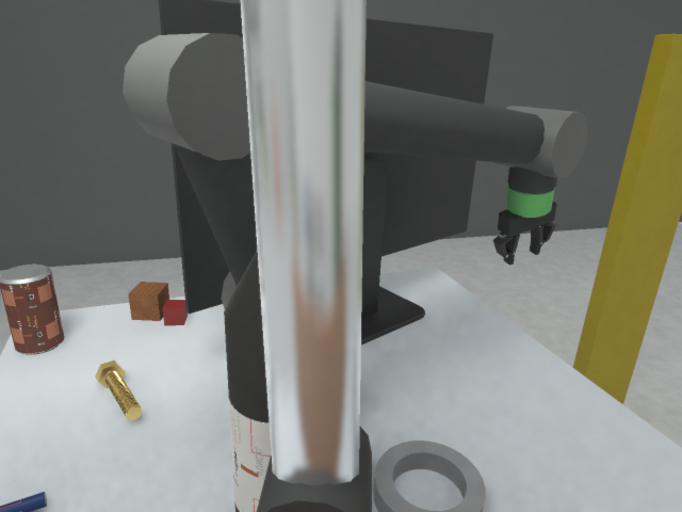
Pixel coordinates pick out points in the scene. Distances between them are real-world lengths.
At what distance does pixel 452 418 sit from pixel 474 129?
0.36 meters

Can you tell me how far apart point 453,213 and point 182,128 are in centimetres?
70.7

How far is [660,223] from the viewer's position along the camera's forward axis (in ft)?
5.57

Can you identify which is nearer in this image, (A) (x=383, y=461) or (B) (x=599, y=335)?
(A) (x=383, y=461)

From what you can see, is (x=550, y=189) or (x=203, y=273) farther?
(x=550, y=189)

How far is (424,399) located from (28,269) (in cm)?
60.3

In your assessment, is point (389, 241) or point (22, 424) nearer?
point (22, 424)

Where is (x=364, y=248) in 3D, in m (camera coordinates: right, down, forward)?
(0.039, -0.013, 0.799)

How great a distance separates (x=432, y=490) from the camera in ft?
1.71

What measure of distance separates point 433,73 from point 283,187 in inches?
26.65

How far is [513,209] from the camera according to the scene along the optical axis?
2.544 ft

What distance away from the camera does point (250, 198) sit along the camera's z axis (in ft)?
1.42

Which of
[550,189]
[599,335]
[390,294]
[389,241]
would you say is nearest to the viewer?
[550,189]

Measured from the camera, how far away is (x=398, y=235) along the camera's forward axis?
0.89m

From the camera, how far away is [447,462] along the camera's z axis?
533 mm

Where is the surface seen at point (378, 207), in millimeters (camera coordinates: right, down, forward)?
(61, -79, 792)

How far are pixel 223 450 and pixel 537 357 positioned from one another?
496 millimetres

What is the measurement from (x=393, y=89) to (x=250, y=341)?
12.23 inches

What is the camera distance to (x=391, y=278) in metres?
1.03

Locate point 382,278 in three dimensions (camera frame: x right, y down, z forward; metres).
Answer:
(0.087, 0.048, 1.033)

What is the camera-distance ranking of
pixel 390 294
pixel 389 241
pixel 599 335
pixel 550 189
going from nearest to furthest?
1. pixel 550 189
2. pixel 389 241
3. pixel 390 294
4. pixel 599 335

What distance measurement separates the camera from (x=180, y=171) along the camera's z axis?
58.6 centimetres

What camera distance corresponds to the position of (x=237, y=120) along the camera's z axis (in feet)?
1.26
